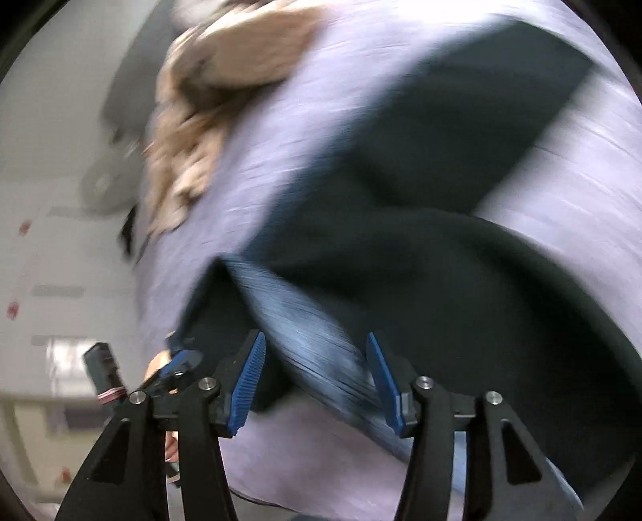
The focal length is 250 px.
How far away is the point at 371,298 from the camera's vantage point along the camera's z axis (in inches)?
6.66

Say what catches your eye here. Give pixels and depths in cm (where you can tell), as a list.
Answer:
- sheet (280, 140): 28.5 cm
- pale floor (60, 200)
- lighter blue band (313, 341)
- pants (441, 261): 13.9 cm

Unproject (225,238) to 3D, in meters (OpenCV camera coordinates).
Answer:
(-0.137, -0.054, 0.361)

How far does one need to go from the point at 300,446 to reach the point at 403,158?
31.8 cm

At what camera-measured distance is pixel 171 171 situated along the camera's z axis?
0.58 m

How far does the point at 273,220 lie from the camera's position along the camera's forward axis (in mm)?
274

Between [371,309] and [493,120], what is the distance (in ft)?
0.56

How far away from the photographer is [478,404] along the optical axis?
63mm

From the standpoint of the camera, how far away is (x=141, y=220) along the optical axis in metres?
0.92

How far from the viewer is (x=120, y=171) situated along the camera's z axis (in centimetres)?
143.7

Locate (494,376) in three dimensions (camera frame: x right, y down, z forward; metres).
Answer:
(0.106, 0.061, 0.108)

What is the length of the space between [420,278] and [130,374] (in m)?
1.91

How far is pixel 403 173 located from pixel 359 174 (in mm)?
43

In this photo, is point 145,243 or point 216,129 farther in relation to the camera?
point 145,243

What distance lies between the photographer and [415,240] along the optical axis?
5.89 inches

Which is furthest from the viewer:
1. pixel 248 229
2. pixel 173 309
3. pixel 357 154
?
pixel 173 309

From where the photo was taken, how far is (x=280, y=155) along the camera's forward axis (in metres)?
0.28

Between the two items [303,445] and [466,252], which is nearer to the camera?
[466,252]
